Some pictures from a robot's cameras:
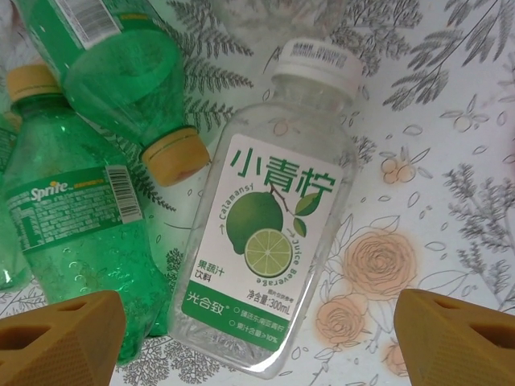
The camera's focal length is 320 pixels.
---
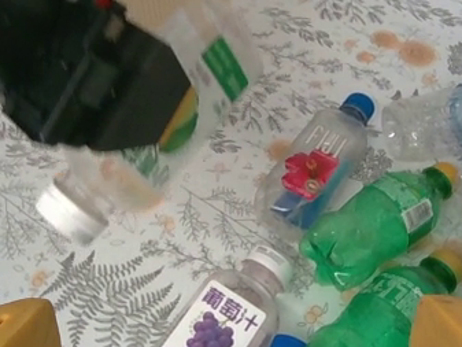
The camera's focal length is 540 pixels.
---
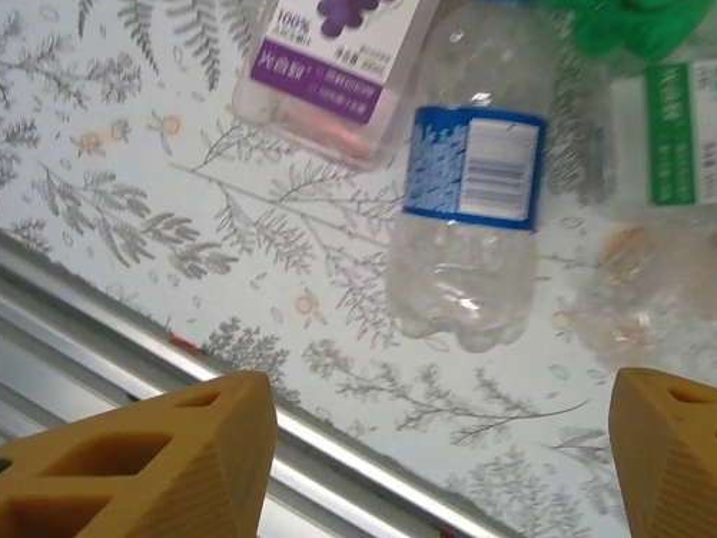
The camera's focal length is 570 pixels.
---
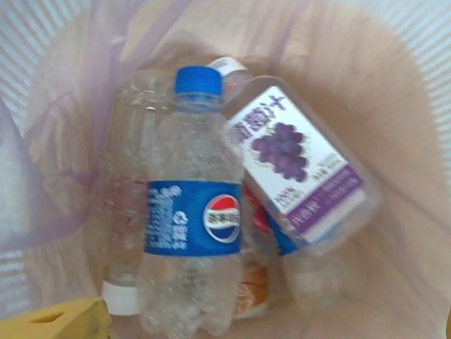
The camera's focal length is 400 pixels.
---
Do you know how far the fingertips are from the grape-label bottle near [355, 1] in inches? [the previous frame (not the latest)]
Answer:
Approximately 6.5 inches.
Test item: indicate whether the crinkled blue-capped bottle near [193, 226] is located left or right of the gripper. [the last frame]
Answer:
Left!
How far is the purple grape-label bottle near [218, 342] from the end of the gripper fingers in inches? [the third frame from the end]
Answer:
That's about 12.7 inches.
